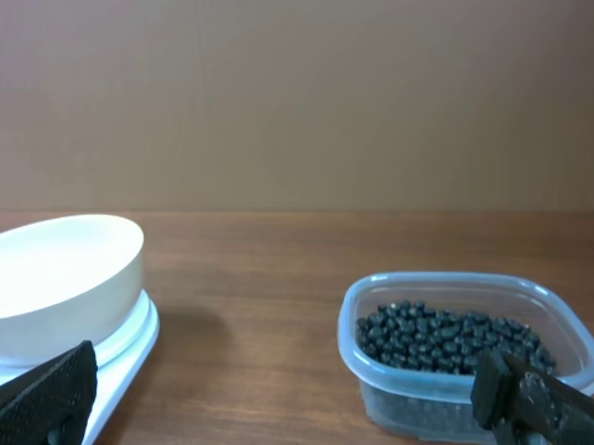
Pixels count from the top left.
the white bowl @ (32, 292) sideways correction (inches): 10 left
fingertips to the white bowl along approach axis (inches): 10
